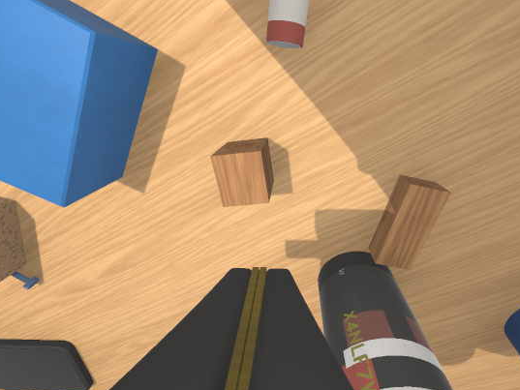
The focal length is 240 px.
> To center the gripper's aim on the block at pixel [51, 89], which vertical direction in the camera picture? Use a full sentence.
Pointing the TCP at the block at pixel [51, 89] means moving it in the image up.
> Which way is the bolt at pixel [26, 280] from the fingertips, left or right, and how far? Use a full sentence.
The lateral move that lines the hand up with the bolt at pixel [26, 280] is 20.3 cm to the left.
> Which is closer to the end-of-arm tool, the block at pixel [407, 222] or the phone at pixel [29, 366]? Use a full sentence.
For the block at pixel [407, 222] versus the phone at pixel [29, 366], the item nearer the tool tip is the block.
> The gripper needs to line up with the block at pixel [244, 172]; what side-to-side move does that take? Use a full sentence.
The left/right displacement of the block at pixel [244, 172] relative to the tool tip is 1.4 cm to the left.
> Please tell me the depth of the block at pixel [244, 172] as seen from the camera. Use a full sentence.
Along the camera's viewing axis, the block at pixel [244, 172] is 11.9 cm out.
